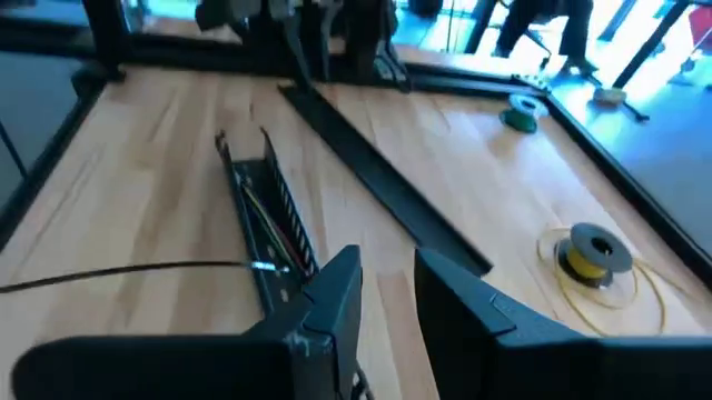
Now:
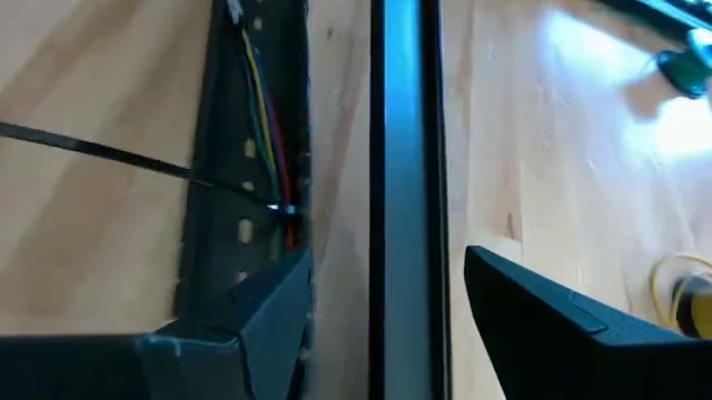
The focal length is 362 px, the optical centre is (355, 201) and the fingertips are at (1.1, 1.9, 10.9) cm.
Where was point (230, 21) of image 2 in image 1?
[238, 186]
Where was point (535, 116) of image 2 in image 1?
[432, 175]
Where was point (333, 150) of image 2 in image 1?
[318, 233]
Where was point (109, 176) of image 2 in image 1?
[205, 279]
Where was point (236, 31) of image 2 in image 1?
[242, 190]
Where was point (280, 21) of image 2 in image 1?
[259, 176]
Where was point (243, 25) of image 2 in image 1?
[243, 185]
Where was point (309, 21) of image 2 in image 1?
[280, 167]
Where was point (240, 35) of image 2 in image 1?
[244, 191]
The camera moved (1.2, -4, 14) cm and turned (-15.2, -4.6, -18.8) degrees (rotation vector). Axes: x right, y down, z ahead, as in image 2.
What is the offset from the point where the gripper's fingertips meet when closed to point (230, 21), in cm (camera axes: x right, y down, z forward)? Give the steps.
Same point in image 1: (238, 186)
Lens distortion: small
Corrected for the turn = (238, 186) rotated by (15.2, 4.6, 18.8) degrees = (290, 55)
Disparity in x = 290 - 230 = 60 px
Pixels from centre = 290 - 355 = -65 px
Depth = (focal length × move right - pixels from centre × move ahead) / disparity = (362 × 1.2 - (-65) × 14) / 60 = (434.4 - (-910)) / 60 = 1344.4 / 60 = 22.4 cm
Right of the camera ≈ -7.8 cm
Down from the camera ≈ -11.3 cm
From the fingertips = (right, down, depth) - fingertips = (-7.8, -11.3, 22.4) - (1.1, 1.9, 10.9) = (-8.9, -13.2, 11.5) cm
Between the fingers? no
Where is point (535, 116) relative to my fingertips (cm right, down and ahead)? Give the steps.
Same point in image 1: (432, 175)
Lens distortion: small
Corrected for the turn = (432, 175) rotated by (15.2, 4.6, 18.8) degrees = (488, 108)
Disparity in x = 488 - 535 = -47 px
Pixels from centre = 488 - 355 = 133 px
Depth = (focal length × move right - pixels from centre × move ahead) / disparity = (362 × 1.2 - 133 × 14) / (-47) = (434.4 - 1862) / (-47) = -1427.6 / (-47) = 30.4 cm
Right of the camera ≈ 15.3 cm
Down from the camera ≈ -7.2 cm
From the fingertips = (right, down, depth) - fingertips = (15.3, -7.2, 30.4) - (1.1, 1.9, 10.9) = (14.2, -9.1, 19.5) cm
Between the fingers? no
